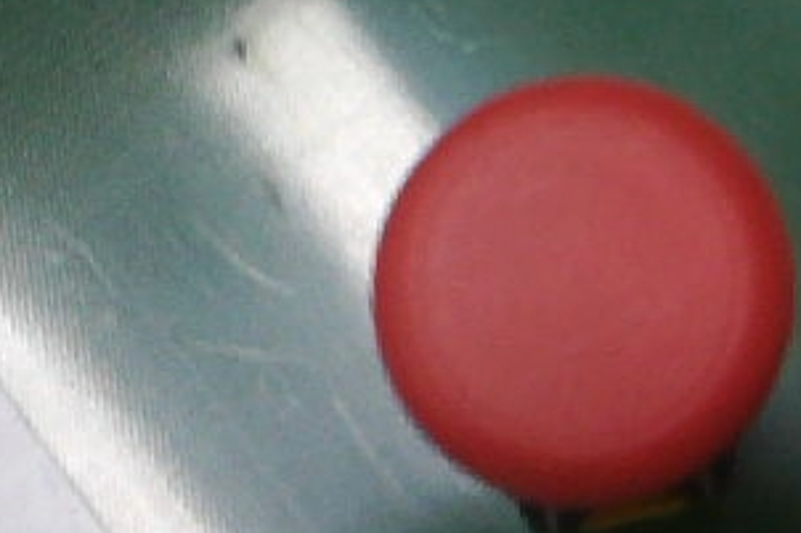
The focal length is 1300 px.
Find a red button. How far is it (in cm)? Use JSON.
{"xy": [587, 277], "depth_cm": 10.2}
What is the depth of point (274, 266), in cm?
19.1
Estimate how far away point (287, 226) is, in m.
0.192
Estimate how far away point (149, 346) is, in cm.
19.0
